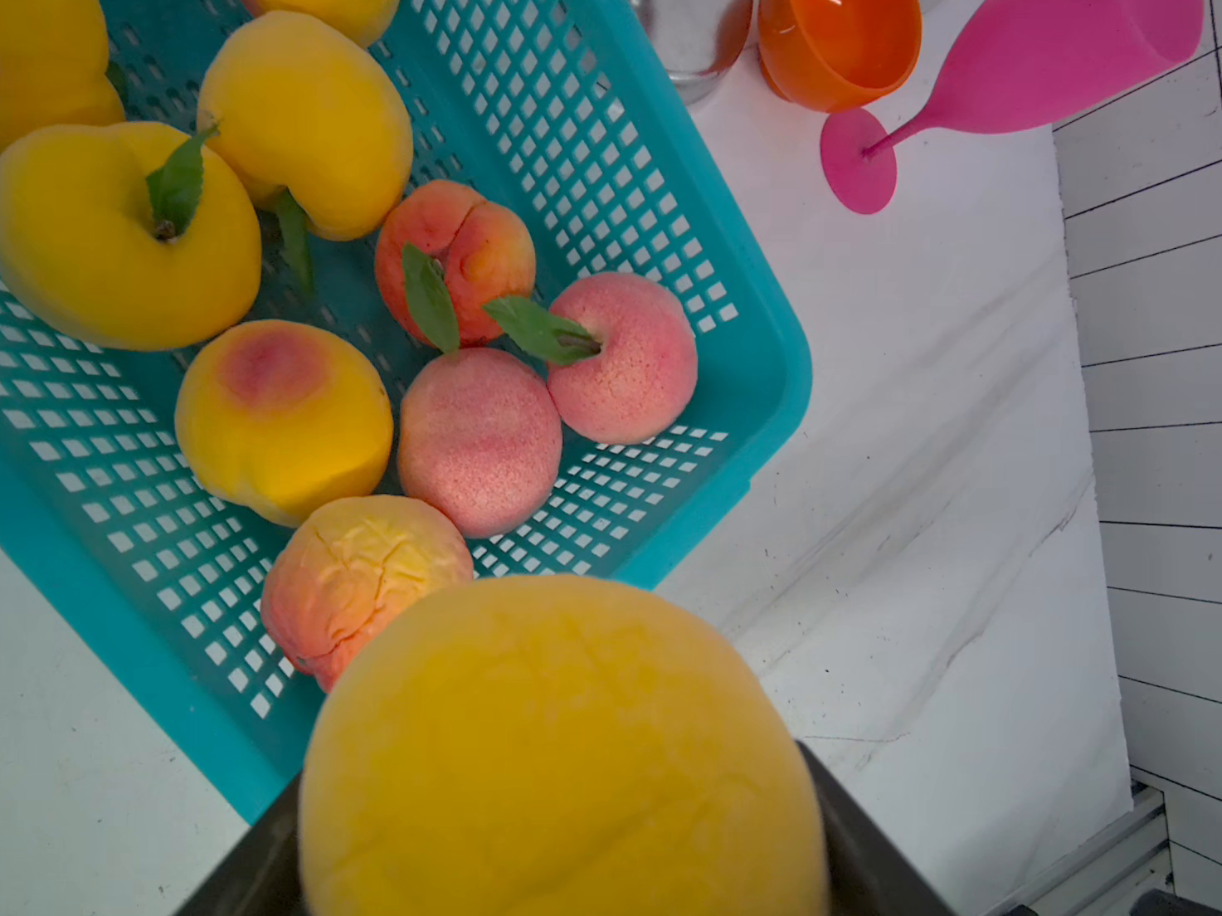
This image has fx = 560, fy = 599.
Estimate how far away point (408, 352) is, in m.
0.280
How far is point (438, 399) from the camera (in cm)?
22.2
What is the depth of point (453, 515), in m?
0.227
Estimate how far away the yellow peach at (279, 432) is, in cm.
19.6
